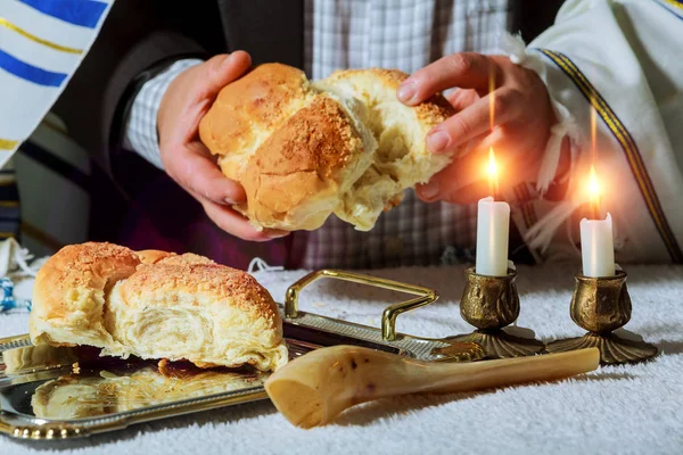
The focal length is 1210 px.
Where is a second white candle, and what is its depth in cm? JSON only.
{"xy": [492, 237], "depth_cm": 77.5}
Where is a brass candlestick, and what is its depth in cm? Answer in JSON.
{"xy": [603, 320], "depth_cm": 75.9}
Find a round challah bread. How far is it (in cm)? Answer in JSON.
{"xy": [155, 308], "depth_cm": 71.4}
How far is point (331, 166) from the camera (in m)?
0.805
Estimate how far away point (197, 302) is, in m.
0.712
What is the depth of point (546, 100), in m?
0.970
